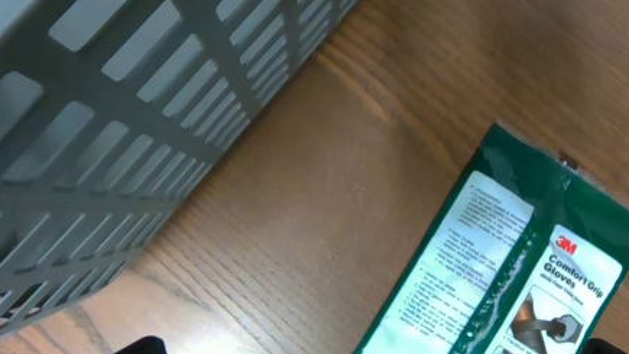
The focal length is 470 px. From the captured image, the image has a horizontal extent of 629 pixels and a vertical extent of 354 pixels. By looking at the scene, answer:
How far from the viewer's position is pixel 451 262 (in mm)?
317

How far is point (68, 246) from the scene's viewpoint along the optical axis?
19.9 centimetres

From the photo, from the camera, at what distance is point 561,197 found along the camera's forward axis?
0.323 meters

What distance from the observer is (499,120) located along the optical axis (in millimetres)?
339

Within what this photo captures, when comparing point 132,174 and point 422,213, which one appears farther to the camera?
point 422,213

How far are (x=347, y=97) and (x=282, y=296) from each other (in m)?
0.151

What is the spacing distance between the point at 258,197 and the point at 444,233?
0.135 metres

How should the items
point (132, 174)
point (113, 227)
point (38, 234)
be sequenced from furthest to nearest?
point (113, 227)
point (132, 174)
point (38, 234)

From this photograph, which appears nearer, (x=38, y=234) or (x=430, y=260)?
(x=38, y=234)

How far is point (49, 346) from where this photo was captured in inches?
13.26

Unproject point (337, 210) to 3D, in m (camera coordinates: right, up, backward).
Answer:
(0.017, -0.024, -0.337)

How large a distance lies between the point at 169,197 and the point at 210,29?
132 mm

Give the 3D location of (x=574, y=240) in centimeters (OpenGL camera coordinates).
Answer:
(18.6, -4.5, -31.4)

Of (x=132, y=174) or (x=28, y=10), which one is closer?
(x=28, y=10)

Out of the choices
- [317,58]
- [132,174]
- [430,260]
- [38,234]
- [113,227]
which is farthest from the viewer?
[317,58]

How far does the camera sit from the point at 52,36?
0.107 meters

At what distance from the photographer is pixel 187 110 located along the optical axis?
0.195 meters

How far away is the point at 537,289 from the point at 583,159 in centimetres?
10.6

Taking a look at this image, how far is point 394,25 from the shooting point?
1.163ft

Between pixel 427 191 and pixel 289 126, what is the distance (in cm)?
11.0

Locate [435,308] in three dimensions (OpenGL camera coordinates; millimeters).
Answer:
(84, -90, -311)

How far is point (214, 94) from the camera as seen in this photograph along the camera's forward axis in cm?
20.8

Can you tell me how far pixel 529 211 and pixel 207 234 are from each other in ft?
0.755
